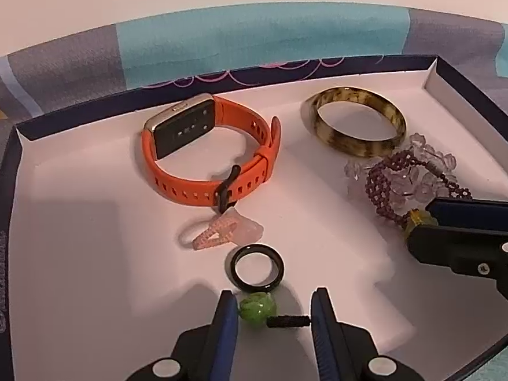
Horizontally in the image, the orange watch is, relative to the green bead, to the left.
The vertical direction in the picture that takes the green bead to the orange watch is up.
